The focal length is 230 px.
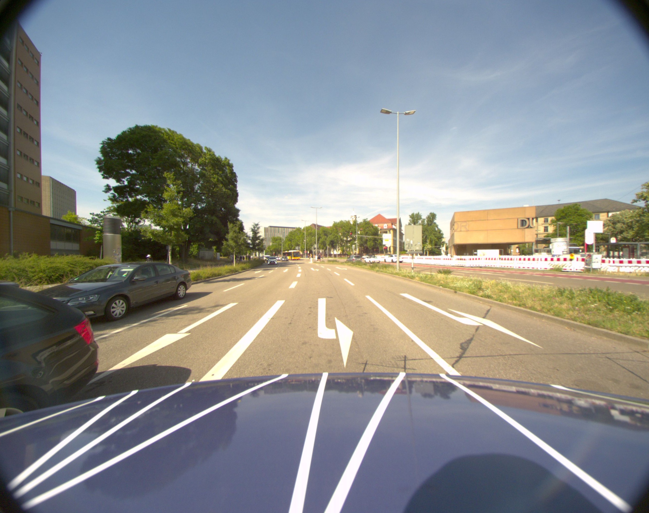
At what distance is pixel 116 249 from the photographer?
16088mm

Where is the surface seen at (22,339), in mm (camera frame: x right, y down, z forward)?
(-2519, 667, 1893)

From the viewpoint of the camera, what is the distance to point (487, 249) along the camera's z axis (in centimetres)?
3243

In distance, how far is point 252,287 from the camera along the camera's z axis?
12530 mm

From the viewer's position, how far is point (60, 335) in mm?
2088

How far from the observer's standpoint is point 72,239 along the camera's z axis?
79.9 ft

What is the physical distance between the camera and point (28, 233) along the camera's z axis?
1794cm

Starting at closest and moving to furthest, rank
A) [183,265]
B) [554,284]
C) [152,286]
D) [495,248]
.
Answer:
[152,286] < [554,284] < [183,265] < [495,248]

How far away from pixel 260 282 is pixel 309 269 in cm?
1202

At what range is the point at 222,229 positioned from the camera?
1239 inches

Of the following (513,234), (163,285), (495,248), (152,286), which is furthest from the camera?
(495,248)

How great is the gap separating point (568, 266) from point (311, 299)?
20.2 metres

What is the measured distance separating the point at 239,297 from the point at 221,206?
26004 mm

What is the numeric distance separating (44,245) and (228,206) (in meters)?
17.0

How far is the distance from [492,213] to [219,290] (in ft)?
117

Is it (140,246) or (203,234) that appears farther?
(140,246)

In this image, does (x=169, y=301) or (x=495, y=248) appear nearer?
(x=169, y=301)

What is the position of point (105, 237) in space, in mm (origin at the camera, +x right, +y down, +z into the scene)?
(-15182, -1480, 15729)

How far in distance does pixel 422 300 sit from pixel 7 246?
2725 centimetres

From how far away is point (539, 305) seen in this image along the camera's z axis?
20.8ft

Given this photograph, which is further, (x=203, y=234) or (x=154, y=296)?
(x=203, y=234)

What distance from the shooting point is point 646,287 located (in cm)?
993

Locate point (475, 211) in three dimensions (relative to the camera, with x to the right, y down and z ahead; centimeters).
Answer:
(2127, -676, 3227)
